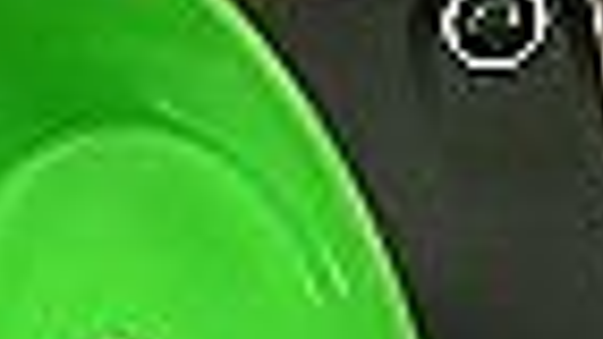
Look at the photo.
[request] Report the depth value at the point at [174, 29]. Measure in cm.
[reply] Roughly 14.3 cm.
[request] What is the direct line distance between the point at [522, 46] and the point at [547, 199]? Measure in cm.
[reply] Roughly 9.0 cm.
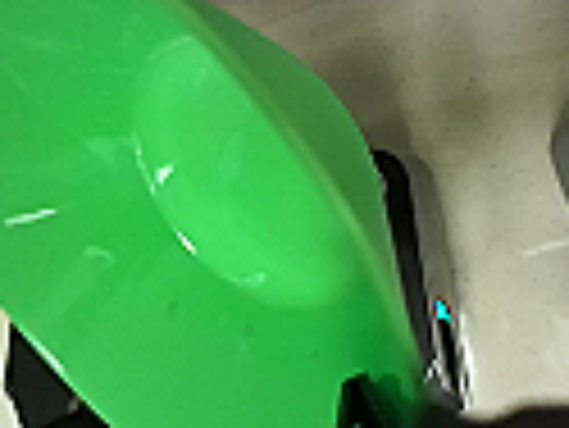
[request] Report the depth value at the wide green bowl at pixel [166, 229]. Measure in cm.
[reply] Roughly 22.0 cm.
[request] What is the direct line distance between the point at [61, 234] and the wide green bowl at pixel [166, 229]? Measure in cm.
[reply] Roughly 5.0 cm.
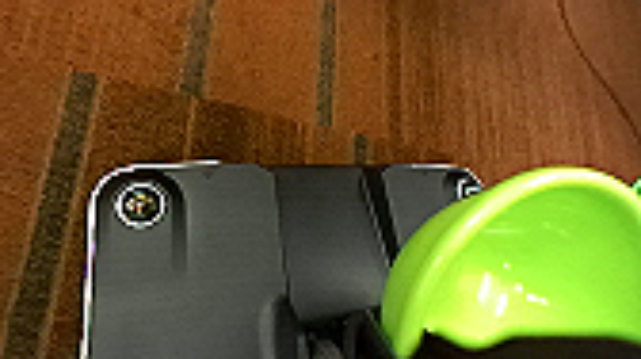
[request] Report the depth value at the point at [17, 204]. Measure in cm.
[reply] Roughly 56.4 cm.
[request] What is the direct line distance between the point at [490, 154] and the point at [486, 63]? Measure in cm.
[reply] Roughly 34.4 cm.
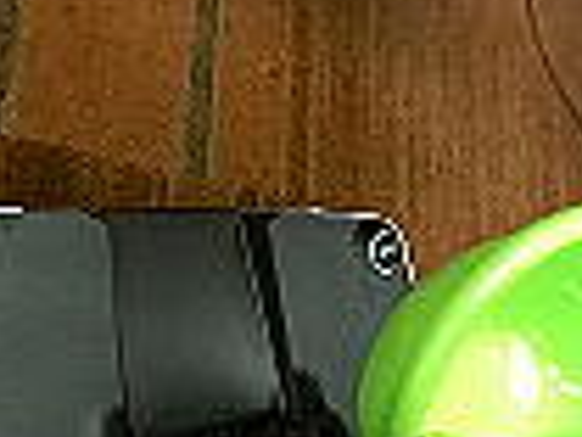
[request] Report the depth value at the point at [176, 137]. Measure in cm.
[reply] Roughly 84.3 cm.
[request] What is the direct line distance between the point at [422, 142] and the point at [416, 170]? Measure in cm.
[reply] Roughly 8.0 cm.
